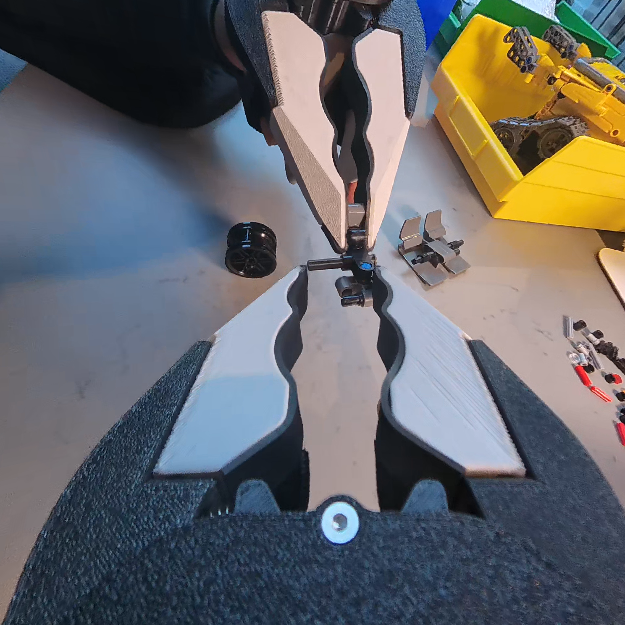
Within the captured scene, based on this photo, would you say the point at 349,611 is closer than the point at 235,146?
Yes

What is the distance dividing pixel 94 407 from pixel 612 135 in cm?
47.3

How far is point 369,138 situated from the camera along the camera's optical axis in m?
0.147

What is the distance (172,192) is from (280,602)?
9.76 inches

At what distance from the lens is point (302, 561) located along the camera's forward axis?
49mm

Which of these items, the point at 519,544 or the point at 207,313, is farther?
the point at 207,313

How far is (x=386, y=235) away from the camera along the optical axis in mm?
278

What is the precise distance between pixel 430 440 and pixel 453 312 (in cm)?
20.8

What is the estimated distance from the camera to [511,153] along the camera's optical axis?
36.5cm

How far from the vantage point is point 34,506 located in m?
0.145

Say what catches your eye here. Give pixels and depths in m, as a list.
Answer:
- black wheel (251, 250): 0.205 m
- tracked yellow model (574, 101): 0.316 m

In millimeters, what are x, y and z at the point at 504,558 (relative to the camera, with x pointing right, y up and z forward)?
(27, -35, 46)

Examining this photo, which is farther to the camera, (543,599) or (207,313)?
(207,313)

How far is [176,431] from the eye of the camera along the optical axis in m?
0.073

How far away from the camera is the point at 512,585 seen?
0.044 m

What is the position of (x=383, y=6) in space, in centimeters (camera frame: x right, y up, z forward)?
(3.4, 14.4, 15.2)

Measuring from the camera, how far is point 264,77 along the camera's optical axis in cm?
13.8

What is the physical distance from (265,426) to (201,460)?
0.013 metres
